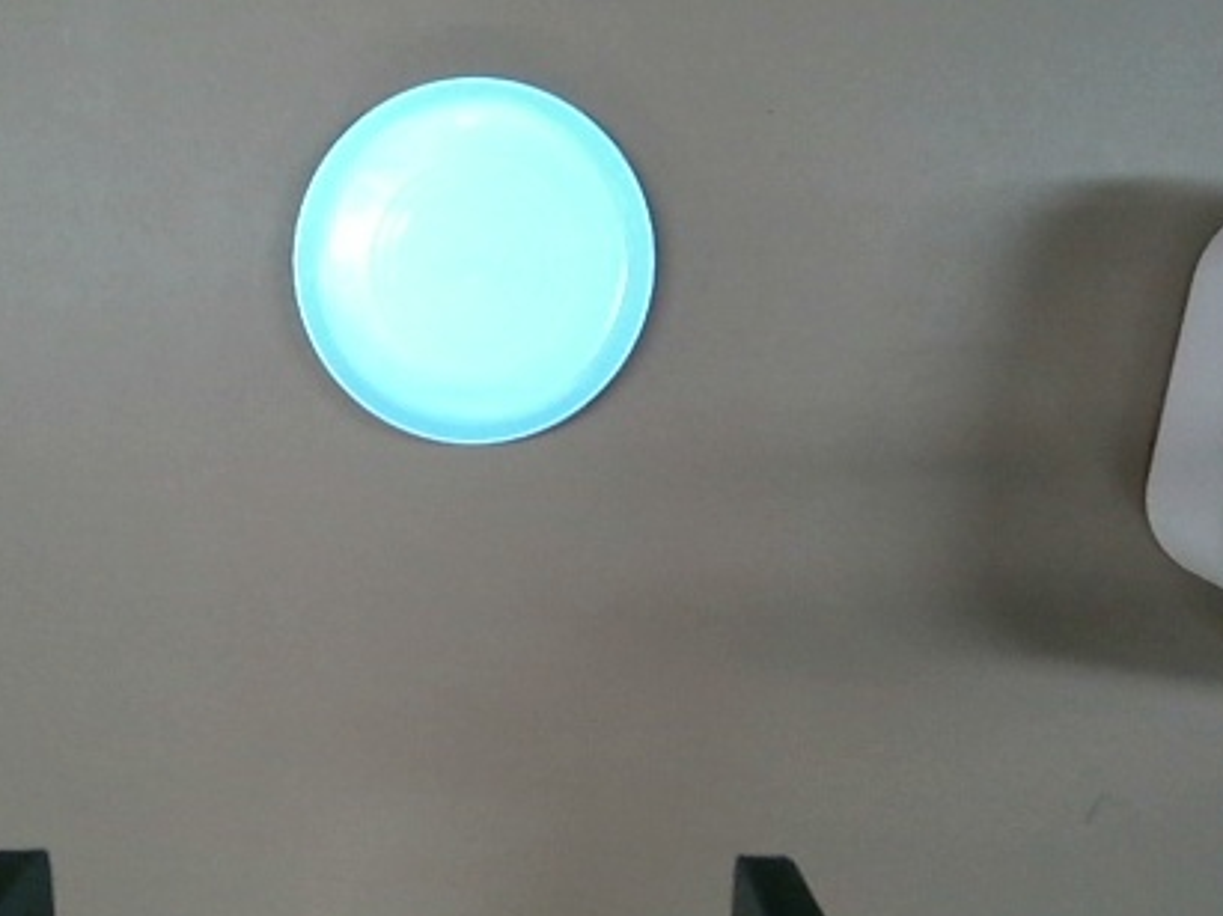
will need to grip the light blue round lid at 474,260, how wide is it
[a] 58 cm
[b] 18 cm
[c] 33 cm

[b] 18 cm

